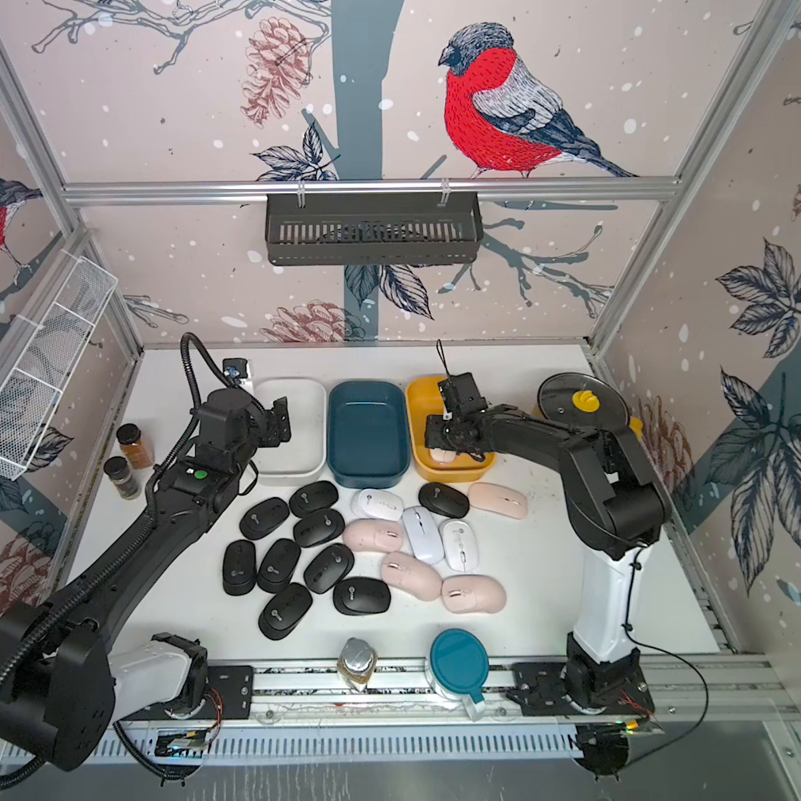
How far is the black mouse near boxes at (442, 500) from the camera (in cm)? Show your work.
Physical span ≈ 10.6 cm
Endpoints: (417, 489), (468, 511)
Span in the image = √((468 - 417)² + (511 - 489)²) = 56 px
Focal length ≈ 490 px
Distance = focal length · physical span / span in the image = 490 · 10.6 / 56 = 92.8 cm
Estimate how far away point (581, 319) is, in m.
1.223
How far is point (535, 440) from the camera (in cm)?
64.4
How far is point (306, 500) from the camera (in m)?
0.927
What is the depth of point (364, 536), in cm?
88.3
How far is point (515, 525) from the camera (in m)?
0.920
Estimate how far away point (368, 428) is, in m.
1.060
